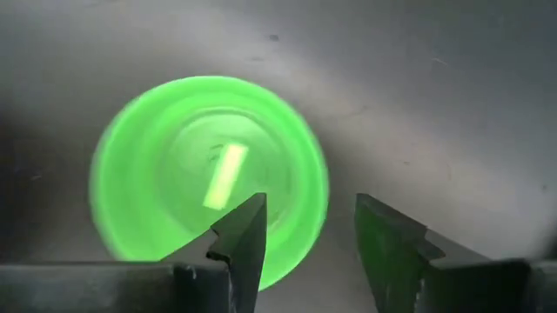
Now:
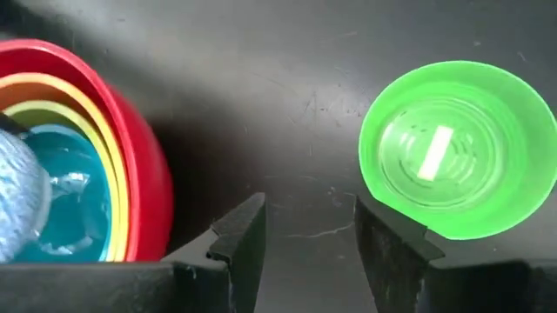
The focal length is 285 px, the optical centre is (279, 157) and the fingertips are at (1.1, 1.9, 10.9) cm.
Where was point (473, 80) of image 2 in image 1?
[243, 92]
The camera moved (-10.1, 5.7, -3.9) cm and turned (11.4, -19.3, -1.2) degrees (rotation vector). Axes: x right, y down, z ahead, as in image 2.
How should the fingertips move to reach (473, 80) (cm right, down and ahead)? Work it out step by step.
Same point in image 1: (243, 92)
Lens distortion: small
Without the rotation = (243, 92) rotated by (-11.4, 19.3, 1.2) degrees = (341, 150)
Shift in x = 341 - 473 = -132 px
Pixels from centre = 341 - 279 = 62 px
Depth = (focal length × move right - pixels from centre × move ahead) / shift = (285 × (-10.1) - 62 × (-3.9)) / (-132) = (-2878.5 - (-241.8)) / (-132) = -2636.7 / (-132) = 20.0 cm
Right of the camera ≈ 13.8 cm
Down from the camera ≈ -5.5 cm
From the fingertips = (right, down, depth) - fingertips = (13.8, -5.5, 20.0) - (1.1, 1.9, 10.9) = (12.7, -7.4, 9.1) cm
Between the fingers? no
